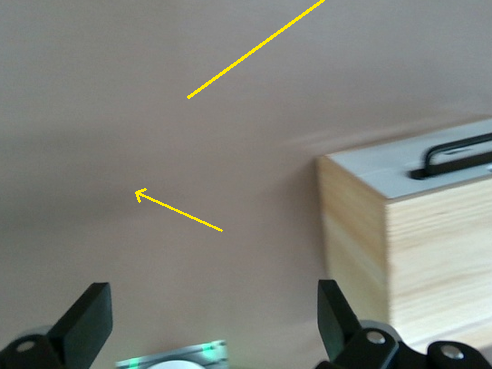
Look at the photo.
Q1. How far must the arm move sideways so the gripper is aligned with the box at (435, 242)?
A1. Should be 245 mm right.

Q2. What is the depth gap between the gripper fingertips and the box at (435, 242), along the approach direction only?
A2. 247 mm from the fingertips.

